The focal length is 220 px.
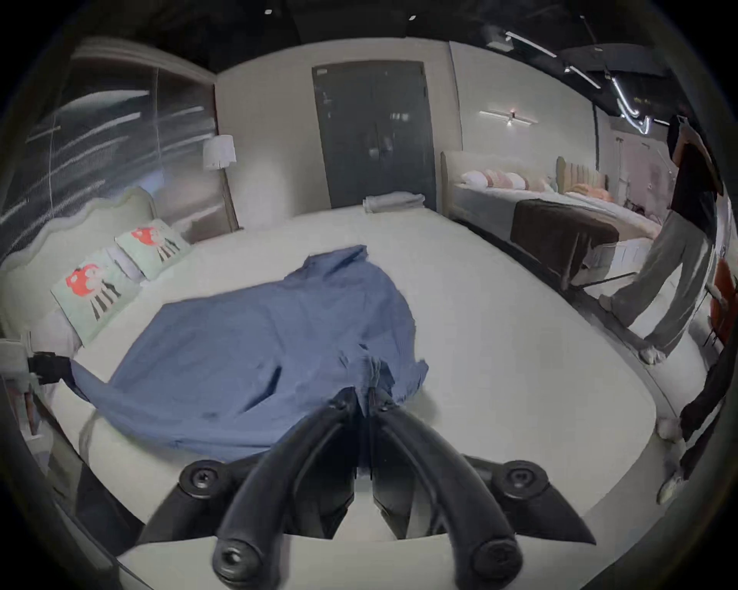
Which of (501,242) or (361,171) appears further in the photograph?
(361,171)

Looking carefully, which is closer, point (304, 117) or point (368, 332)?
point (368, 332)

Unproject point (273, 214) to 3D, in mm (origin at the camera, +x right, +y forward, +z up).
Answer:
(-1305, 2660, 1107)

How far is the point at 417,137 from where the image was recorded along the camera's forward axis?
7.595 feet

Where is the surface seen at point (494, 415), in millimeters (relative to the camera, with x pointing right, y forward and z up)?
(130, 181, -123)

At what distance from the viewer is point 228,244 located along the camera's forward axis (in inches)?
38.11

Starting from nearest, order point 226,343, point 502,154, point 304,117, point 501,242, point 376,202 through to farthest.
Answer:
1. point 226,343
2. point 376,202
3. point 501,242
4. point 304,117
5. point 502,154

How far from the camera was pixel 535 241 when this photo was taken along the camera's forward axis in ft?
3.975

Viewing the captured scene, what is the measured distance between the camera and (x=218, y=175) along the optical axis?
2071 mm

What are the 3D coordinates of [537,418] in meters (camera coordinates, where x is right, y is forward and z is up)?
(0.179, 0.162, -0.130)

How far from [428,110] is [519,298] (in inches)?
120.32

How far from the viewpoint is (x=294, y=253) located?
2.131 feet

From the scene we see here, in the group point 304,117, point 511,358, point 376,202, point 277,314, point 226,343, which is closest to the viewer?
point 511,358

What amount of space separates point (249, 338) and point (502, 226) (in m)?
1.963

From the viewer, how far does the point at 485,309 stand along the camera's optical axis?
32.7 cm

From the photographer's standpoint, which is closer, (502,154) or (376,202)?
(376,202)

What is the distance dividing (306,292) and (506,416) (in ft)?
1.220

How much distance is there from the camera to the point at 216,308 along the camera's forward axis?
0.407m

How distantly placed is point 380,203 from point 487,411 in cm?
100.5

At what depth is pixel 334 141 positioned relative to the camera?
2277 millimetres

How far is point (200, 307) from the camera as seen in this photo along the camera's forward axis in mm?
423

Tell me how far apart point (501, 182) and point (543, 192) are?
0.593m

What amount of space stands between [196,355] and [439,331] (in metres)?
0.391
